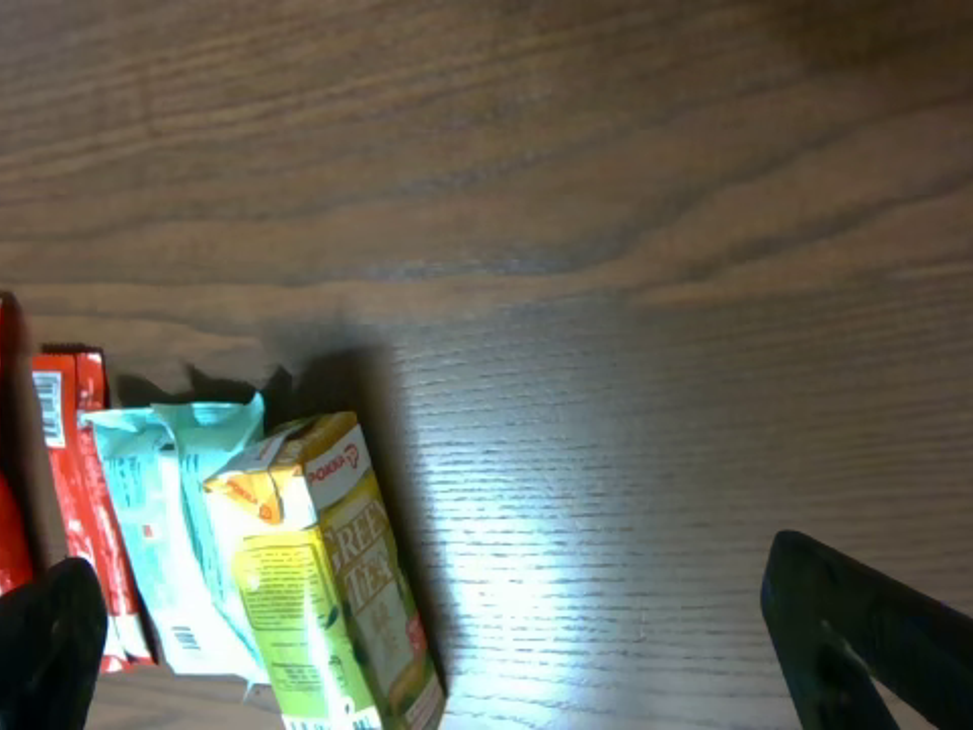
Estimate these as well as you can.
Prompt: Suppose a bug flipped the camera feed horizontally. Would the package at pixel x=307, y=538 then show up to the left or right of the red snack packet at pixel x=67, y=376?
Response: Left

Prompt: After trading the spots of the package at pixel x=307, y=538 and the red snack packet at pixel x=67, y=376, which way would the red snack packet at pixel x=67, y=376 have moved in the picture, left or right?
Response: Right

